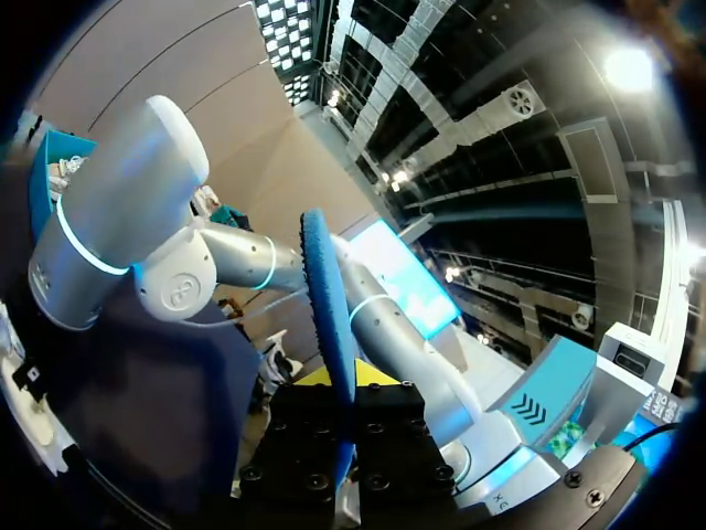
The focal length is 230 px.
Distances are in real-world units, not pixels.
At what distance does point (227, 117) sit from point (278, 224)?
4.259ft

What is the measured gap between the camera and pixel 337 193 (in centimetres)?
220.5

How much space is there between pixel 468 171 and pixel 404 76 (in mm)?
3006

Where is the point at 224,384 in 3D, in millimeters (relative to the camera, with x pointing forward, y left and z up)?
(592, 397, -358)

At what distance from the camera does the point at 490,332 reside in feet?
24.207

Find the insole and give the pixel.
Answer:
[328, 320]

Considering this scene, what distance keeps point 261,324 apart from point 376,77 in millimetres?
6729

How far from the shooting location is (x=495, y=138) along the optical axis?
12.841ft

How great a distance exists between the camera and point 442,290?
166.5 centimetres

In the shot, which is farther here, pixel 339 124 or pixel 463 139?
pixel 339 124

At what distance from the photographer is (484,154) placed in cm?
448.2

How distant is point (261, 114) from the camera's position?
1.933m

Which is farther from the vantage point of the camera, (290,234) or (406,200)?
(406,200)

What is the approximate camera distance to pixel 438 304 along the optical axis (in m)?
1.645

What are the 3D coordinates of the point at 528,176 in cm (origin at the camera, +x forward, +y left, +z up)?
(379.0, -399.6, 212.0)

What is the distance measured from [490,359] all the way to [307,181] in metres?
3.180

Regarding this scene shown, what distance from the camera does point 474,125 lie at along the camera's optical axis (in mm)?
3910

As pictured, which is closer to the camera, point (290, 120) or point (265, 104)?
point (265, 104)
